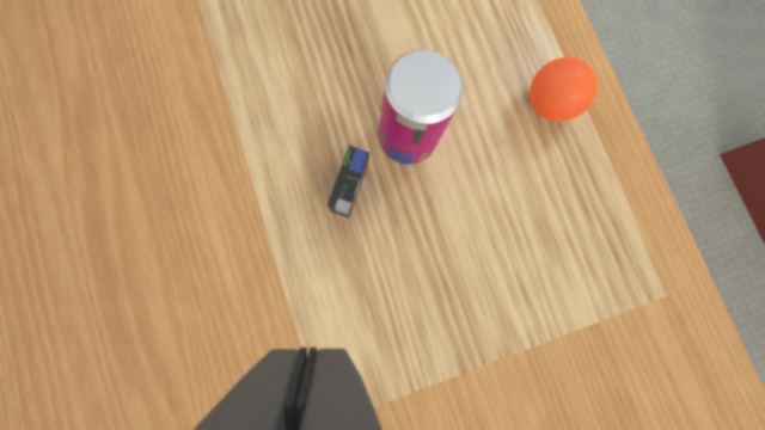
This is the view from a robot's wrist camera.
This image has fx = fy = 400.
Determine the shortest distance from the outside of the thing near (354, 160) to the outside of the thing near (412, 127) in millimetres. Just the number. 20
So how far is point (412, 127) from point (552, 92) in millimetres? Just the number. 171
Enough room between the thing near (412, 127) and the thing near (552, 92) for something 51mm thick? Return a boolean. True
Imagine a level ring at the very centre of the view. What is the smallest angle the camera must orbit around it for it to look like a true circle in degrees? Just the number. 11
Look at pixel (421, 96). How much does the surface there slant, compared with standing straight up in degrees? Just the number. 90
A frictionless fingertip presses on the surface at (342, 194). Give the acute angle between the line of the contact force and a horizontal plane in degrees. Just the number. 90
